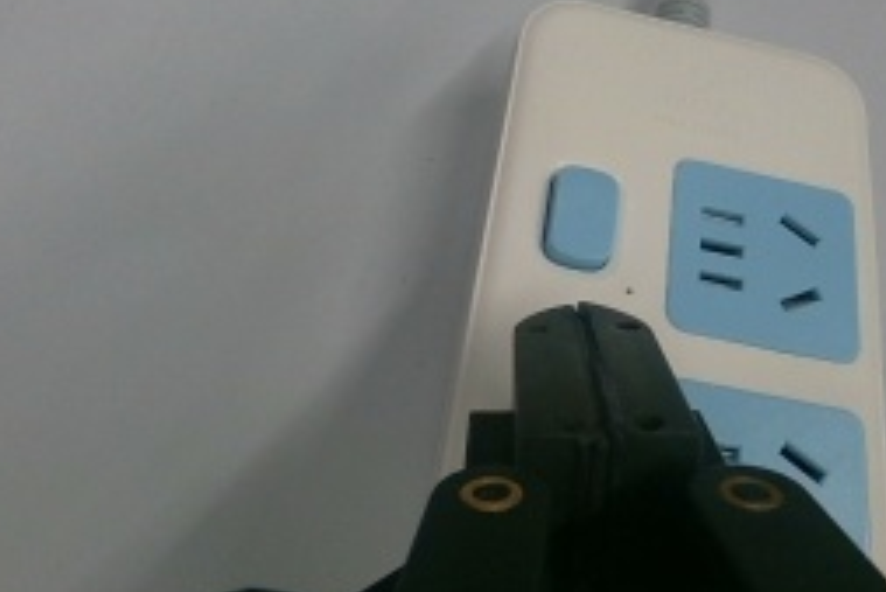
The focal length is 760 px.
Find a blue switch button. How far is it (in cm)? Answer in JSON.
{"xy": [579, 218], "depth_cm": 12.7}
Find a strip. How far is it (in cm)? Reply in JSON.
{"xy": [709, 127], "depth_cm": 14.0}
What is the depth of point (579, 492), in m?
0.078
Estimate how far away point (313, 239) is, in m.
0.151
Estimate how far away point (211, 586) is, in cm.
12.5
